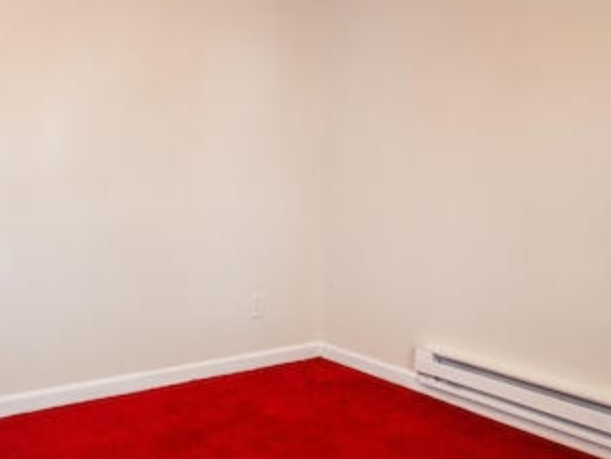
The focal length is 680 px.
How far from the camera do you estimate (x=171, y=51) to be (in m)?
3.41

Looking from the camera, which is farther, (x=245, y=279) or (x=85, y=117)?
(x=245, y=279)

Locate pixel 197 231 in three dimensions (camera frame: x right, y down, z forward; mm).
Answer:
(-581, 10, 3609)

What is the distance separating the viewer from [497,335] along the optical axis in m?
3.32

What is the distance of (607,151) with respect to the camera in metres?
2.91

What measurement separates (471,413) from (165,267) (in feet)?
5.17

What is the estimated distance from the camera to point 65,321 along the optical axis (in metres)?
3.16

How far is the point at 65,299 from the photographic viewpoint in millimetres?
3155

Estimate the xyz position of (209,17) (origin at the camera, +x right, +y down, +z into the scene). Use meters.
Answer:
(-0.51, -1.13, 3.54)

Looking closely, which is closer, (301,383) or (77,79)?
(77,79)

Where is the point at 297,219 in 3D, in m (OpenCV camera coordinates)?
(-0.06, -0.06, 4.02)

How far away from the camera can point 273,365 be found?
3945 mm

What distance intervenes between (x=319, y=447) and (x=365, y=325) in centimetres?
109

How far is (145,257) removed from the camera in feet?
11.2

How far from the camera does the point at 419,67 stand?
3.53 m

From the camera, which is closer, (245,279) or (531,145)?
(531,145)

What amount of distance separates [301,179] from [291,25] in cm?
89

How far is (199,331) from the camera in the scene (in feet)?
12.0

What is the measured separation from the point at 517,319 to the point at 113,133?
79.4 inches

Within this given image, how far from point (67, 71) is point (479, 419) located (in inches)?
96.6

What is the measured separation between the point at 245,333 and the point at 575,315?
1625mm
